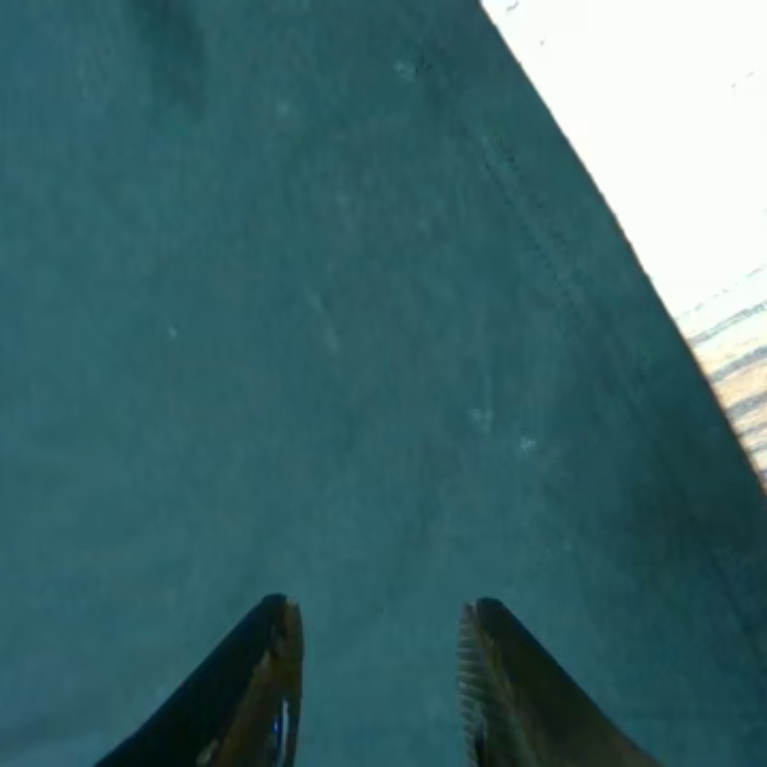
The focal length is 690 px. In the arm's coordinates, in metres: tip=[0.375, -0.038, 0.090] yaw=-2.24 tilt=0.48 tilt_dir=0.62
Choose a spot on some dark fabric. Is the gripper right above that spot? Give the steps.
Dark fabric: pixel (209, 329)
Spot straight below the gripper: (550, 415)
Gap right in the image ≈ -0.113 m
Gap up in the image ≈ 0.010 m
Image right, in the arm's axes = (cos(yaw), sin(yaw)) = (cos(-2.24), sin(-2.24)) = (-0.620, -0.784)
Image up, in the arm's axes = (-sin(yaw), cos(yaw)) = (0.784, -0.620)
Move = gap right × image right + gap up × image up = -0.113 × (-0.620, -0.784) + 0.010 × (0.784, -0.620) = (0.078, 0.082) m
Target = tip + move = (0.375, -0.038) + (0.078, 0.082) = (0.453, 0.044) m
Length of the move = √(0.078² + 0.082²) = 0.113 m
Lined up (within 0.02 m)? 0.113 ≥ 0.02, so no
